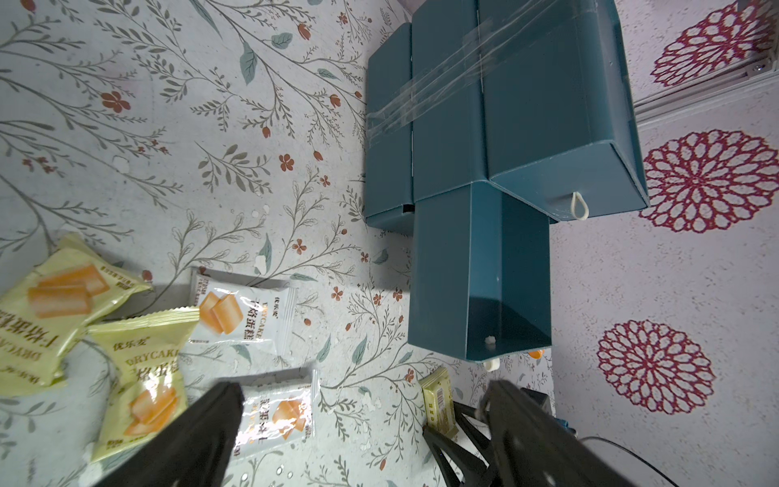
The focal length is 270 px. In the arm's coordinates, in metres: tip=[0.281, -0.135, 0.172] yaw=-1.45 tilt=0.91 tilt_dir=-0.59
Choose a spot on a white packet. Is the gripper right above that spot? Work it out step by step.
White packet: at (247, 315)
Going straight down, the gripper lands at: (243, 341)
Error right in the image ≈ 0.001 m
Error up in the image ≈ 0.018 m
Image right, in the arm's axes = (cos(yaw), sin(yaw)) = (cos(-1.45), sin(-1.45)) = (0.121, -0.993)
Image up, in the arm's axes = (-sin(yaw), cos(yaw)) = (0.993, 0.121)
Move = error right × image right + error up × image up = 0.001 × (0.121, -0.993) + 0.018 × (0.993, 0.121) = (0.018, 0.001) m
Target = tip + move = (0.281, -0.135) + (0.018, 0.001) = (0.299, -0.134) m
Length of the move = √(0.018² + 0.001²) = 0.018 m
Lined up (within 0.02 m)? 0.018 < 0.02, so yes
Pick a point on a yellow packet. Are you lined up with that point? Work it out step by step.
Yellow packet: at (74, 288)
Going straight down, the gripper lands at: (243, 341)
Error right in the image ≈ -0.094 m
Error up in the image ≈ 0.037 m
Image right, in the arm's axes = (cos(yaw), sin(yaw)) = (cos(-1.45), sin(-1.45)) = (0.121, -0.993)
Image up, in the arm's axes = (-sin(yaw), cos(yaw)) = (0.993, 0.121)
Move = error right × image right + error up × image up = -0.094 × (0.121, -0.993) + 0.037 × (0.993, 0.121) = (0.025, 0.098) m
Target = tip + move = (0.281, -0.135) + (0.025, 0.098) = (0.306, -0.037) m
Length of the move = √(0.025² + 0.098²) = 0.101 m
Lined up (within 0.02 m)? 0.101 ≥ 0.02, so no
